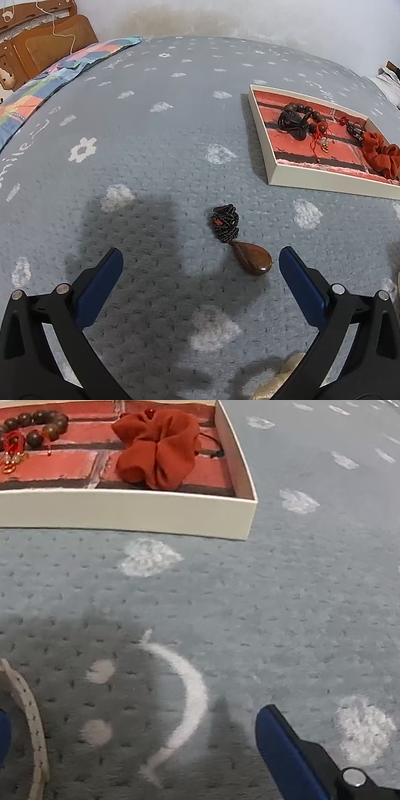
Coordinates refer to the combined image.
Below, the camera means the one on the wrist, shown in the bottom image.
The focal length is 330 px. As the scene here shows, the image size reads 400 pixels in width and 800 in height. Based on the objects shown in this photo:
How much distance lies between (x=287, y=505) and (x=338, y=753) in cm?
20.2

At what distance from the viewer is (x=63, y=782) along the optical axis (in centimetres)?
11.7

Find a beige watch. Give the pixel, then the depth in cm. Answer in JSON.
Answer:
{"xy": [38, 746], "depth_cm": 10.8}

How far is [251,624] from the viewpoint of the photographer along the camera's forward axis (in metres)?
0.186

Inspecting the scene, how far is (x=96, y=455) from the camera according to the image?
292mm

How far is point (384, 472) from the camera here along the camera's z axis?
387mm

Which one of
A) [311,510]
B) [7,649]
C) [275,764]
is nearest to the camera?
[275,764]

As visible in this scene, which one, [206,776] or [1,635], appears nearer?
[206,776]

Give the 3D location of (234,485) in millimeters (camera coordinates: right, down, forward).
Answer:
(32, -98, 276)

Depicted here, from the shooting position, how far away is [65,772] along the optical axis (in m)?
0.120

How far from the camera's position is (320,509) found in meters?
0.281

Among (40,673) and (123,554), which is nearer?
(40,673)

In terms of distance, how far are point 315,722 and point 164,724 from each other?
3.01 inches

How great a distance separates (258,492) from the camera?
0.282m

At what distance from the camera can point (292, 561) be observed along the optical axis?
0.227 meters

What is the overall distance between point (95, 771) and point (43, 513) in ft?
0.557

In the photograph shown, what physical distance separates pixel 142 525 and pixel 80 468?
0.110 m

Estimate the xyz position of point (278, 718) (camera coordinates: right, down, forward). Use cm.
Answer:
(2.9, 4.0, 10.9)

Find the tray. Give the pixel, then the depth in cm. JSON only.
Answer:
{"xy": [55, 517], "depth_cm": 20.9}
